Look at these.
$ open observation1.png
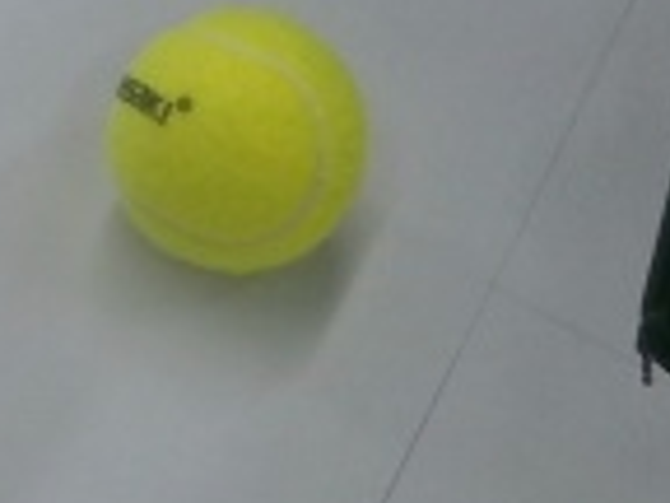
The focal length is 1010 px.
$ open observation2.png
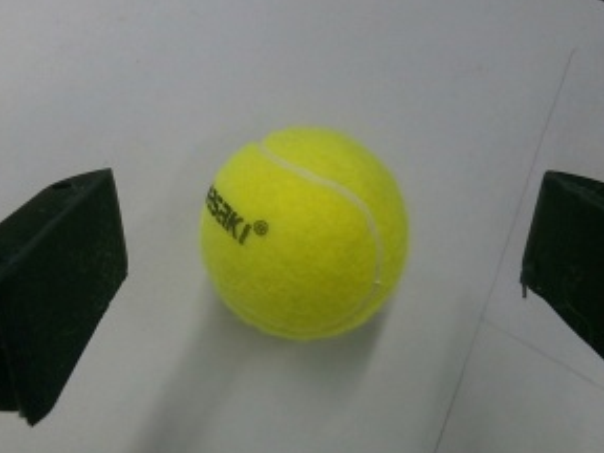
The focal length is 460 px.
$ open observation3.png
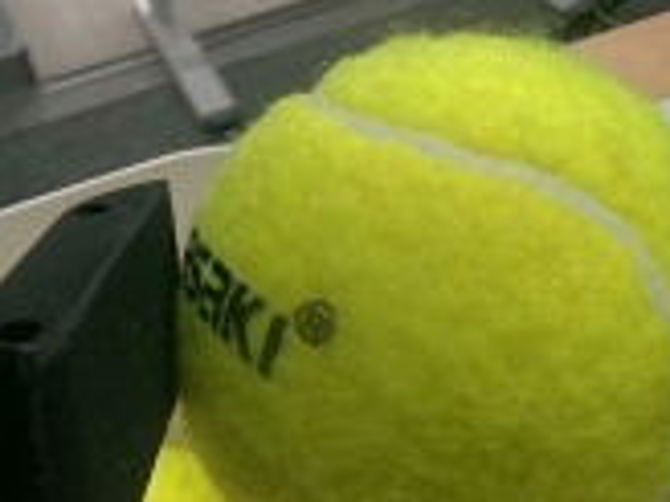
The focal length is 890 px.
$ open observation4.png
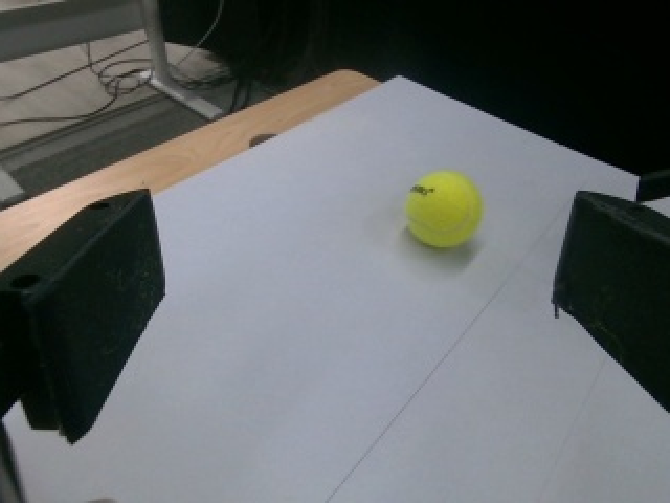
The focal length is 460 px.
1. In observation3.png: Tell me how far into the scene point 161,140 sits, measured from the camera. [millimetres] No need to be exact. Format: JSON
{"estimate_mm": 1628}
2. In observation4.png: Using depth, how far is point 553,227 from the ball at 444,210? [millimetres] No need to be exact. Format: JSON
{"estimate_mm": 152}
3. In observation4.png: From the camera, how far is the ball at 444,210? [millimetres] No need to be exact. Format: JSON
{"estimate_mm": 376}
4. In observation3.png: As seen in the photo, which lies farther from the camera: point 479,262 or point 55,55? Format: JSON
{"estimate": "point 55,55"}
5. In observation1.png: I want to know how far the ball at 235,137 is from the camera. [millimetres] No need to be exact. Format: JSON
{"estimate_mm": 231}
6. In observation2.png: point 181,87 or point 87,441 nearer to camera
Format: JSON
{"estimate": "point 87,441"}
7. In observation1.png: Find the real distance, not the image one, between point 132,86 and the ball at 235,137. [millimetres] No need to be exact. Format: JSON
{"estimate_mm": 31}
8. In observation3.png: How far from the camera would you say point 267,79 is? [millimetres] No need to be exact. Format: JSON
{"estimate_mm": 1764}
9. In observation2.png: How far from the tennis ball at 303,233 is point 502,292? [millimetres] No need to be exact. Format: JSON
{"estimate_mm": 113}
